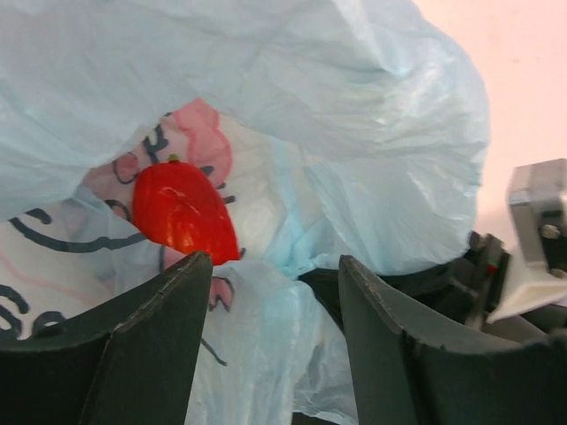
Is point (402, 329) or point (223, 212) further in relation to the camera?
point (223, 212)

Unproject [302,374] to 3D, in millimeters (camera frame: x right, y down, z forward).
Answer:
(12, 102, 239)

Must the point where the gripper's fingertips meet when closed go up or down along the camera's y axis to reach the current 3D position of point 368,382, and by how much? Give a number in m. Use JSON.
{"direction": "down", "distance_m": 0.024}

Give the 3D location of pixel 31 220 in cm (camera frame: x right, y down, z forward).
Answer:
(-13.0, 0.4, 19.7)

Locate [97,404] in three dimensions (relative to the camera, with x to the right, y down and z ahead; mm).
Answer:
(-31, 32, 64)

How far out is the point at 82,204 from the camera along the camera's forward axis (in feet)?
0.685

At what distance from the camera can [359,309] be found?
0.108 metres

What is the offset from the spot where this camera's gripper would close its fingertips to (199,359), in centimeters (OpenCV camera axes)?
(-3.8, 5.5, 4.2)

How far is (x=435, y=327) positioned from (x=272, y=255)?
20.2 centimetres

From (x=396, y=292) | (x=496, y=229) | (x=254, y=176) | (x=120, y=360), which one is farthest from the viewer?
(x=496, y=229)

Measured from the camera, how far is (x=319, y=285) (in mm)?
266

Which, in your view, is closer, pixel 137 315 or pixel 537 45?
pixel 137 315

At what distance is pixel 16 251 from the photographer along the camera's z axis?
194mm

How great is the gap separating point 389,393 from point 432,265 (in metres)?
0.134

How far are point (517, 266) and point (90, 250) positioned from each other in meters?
0.230

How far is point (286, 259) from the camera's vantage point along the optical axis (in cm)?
28.0

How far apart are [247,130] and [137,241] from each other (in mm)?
106

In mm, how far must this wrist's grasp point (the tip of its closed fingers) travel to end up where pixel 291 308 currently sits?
88

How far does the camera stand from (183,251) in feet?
0.683

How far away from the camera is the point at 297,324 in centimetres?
23.2

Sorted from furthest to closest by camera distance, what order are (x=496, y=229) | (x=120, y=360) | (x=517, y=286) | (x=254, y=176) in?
1. (x=496, y=229)
2. (x=254, y=176)
3. (x=517, y=286)
4. (x=120, y=360)

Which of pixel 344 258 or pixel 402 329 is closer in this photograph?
pixel 402 329

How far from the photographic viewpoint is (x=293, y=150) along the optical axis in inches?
11.05

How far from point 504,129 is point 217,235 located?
14.91 inches

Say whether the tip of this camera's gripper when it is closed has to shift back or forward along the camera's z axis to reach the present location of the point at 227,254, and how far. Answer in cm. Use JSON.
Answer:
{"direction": "forward", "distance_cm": 7.0}

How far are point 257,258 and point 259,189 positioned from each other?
0.049 m

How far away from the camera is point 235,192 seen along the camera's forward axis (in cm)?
26.0
